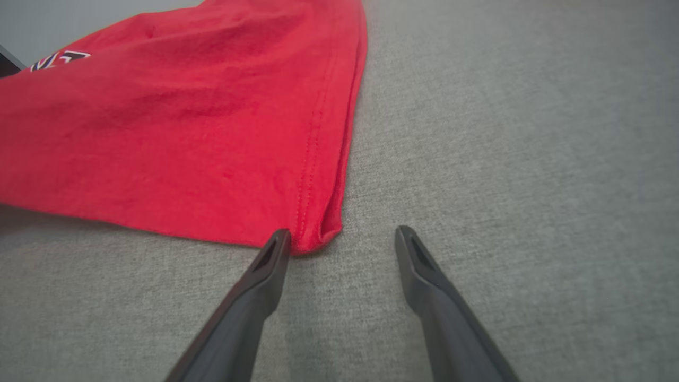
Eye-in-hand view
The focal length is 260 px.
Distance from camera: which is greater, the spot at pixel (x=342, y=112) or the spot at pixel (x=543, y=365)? the spot at pixel (x=342, y=112)
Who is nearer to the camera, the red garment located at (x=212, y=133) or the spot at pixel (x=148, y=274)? the spot at pixel (x=148, y=274)
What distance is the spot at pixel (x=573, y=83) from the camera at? 0.110 metres
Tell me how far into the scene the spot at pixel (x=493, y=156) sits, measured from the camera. 0.107 metres
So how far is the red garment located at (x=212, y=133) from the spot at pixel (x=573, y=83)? 0.177 metres
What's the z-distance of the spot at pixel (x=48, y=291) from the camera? 0.133 metres
